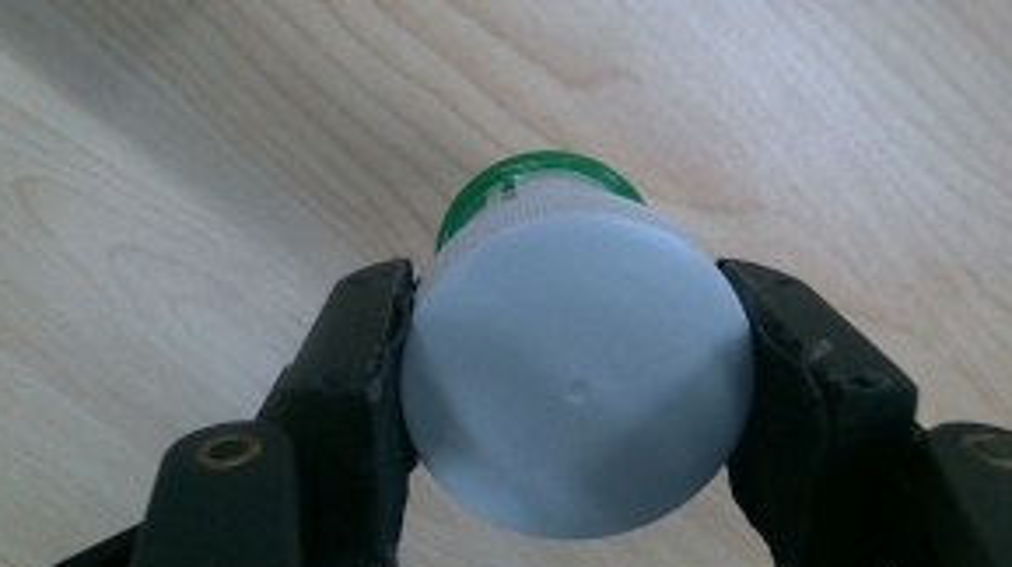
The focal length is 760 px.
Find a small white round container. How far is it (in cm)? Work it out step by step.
Position in the image: (579, 344)
Edges: (417, 294), (745, 417)
Size in pixels = sqrt((745 - 417)**2 + (417 - 294)**2) = 350 px
True size ~ 4.0 cm
Distance from the camera = focal length * true size / size in pixels = 760 * 4.0 / 350 = 8.7 cm
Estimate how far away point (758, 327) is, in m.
0.086
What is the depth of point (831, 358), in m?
0.076
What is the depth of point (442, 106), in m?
0.197
